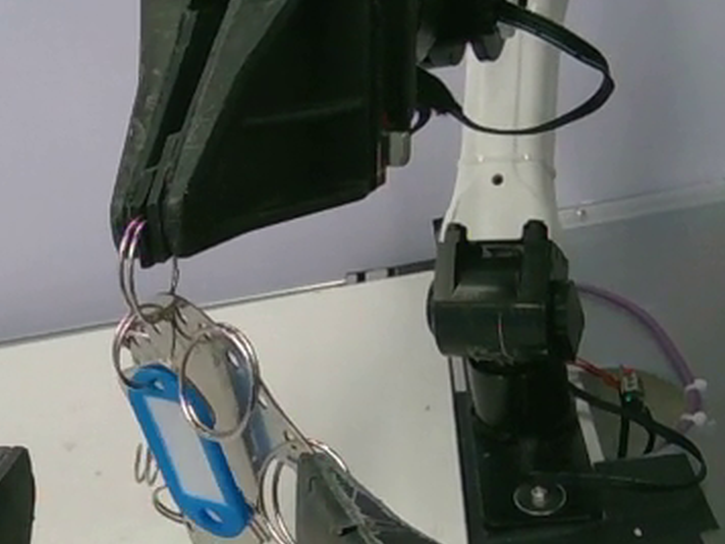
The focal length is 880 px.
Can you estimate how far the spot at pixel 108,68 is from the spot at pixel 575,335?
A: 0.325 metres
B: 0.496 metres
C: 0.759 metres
B: 0.496 metres
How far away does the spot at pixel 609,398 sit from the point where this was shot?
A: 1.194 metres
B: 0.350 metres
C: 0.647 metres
C: 0.647 metres
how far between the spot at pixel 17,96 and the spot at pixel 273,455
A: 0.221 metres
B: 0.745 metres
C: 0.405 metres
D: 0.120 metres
B: 0.745 metres
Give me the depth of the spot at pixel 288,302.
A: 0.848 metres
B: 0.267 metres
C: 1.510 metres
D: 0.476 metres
A: 0.848 metres
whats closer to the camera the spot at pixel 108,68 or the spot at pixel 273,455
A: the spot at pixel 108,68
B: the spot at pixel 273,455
B: the spot at pixel 273,455
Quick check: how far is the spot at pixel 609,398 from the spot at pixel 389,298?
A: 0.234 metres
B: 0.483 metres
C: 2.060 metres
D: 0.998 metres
A: 0.234 metres
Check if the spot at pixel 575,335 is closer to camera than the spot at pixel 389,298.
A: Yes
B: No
A: Yes
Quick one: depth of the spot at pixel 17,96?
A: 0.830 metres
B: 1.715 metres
A: 0.830 metres
